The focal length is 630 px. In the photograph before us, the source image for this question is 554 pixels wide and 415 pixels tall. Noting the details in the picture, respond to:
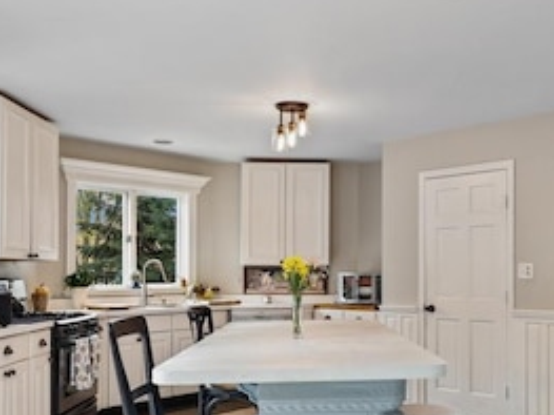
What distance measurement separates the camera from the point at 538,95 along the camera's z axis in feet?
13.4

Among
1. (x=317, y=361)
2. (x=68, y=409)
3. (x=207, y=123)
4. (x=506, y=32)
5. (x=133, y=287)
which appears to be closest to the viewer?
(x=317, y=361)

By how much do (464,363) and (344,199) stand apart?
2353 mm

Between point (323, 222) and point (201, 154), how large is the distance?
1.37 m

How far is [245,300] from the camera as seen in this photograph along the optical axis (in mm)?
6331

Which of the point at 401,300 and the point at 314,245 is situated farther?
the point at 314,245

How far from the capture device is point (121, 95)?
4.31 m

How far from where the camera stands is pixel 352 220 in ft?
21.5

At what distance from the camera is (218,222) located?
21.3ft

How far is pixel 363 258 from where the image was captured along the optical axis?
653cm

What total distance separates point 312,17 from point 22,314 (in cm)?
271

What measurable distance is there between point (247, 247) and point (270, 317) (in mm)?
741

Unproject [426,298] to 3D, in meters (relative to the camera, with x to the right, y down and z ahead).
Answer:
(1.26, 0.77, 5.11)

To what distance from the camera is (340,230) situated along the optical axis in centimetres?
655

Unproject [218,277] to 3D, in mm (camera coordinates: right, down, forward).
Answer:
(-584, 732, 6446)

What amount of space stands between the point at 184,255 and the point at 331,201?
1602 millimetres

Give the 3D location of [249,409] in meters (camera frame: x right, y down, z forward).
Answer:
(-0.22, 1.74, 5.26)

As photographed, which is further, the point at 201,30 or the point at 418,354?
the point at 201,30

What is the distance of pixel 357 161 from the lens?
650 centimetres

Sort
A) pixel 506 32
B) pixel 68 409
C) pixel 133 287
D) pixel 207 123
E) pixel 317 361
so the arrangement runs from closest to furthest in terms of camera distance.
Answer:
pixel 317 361 < pixel 506 32 < pixel 68 409 < pixel 207 123 < pixel 133 287

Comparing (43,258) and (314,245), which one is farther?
(314,245)

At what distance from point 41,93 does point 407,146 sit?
288 centimetres

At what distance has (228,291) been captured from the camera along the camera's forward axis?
21.2 feet
